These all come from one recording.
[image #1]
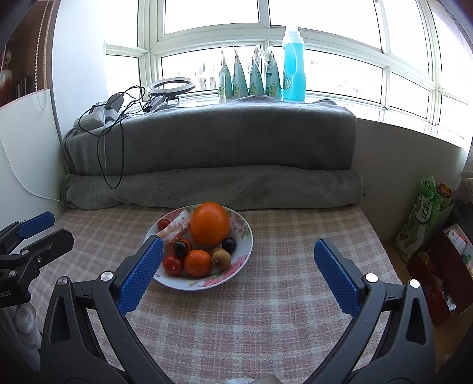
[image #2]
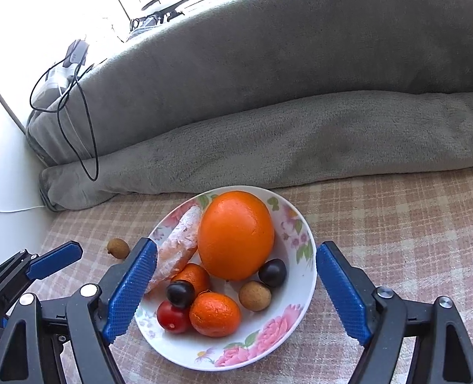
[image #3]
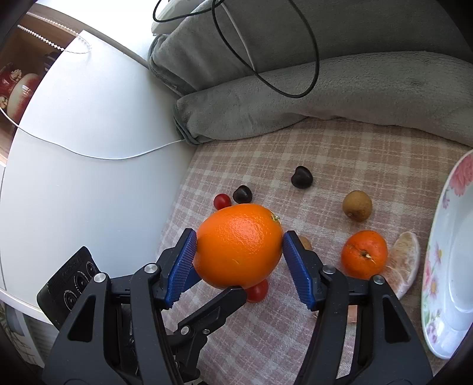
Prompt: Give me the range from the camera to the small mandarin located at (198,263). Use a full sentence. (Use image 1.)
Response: Judging by eye, the small mandarin located at (198,263) is 22.5 centimetres from the camera.

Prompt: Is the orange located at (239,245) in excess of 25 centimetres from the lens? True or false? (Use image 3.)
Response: False.

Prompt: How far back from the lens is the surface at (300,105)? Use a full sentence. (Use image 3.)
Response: The camera sees the surface at (300,105) at a depth of 18.6 centimetres.

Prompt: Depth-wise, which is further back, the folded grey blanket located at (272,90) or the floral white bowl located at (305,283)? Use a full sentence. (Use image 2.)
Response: Of the folded grey blanket located at (272,90) and the floral white bowl located at (305,283), the camera is farther from the folded grey blanket.

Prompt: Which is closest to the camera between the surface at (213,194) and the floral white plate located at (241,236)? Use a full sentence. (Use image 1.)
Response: Of the surface at (213,194) and the floral white plate located at (241,236), the one in front from the camera's view is the floral white plate located at (241,236).

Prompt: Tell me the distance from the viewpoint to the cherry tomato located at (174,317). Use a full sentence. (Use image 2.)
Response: From the lens, the cherry tomato located at (174,317) is about 16.9 centimetres away.

